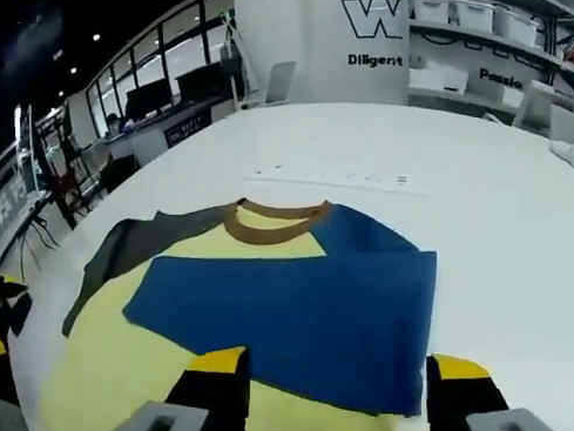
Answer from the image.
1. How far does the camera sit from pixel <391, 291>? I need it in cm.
Somewhere near 17.3 cm.
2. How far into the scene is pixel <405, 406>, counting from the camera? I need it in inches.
I'd estimate 3.9 in.
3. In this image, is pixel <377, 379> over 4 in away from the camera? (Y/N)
Y
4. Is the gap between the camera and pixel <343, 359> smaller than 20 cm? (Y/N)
Y
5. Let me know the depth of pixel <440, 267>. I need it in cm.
Around 19.1 cm.
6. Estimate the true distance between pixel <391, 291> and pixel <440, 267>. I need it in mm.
Close to 63 mm.
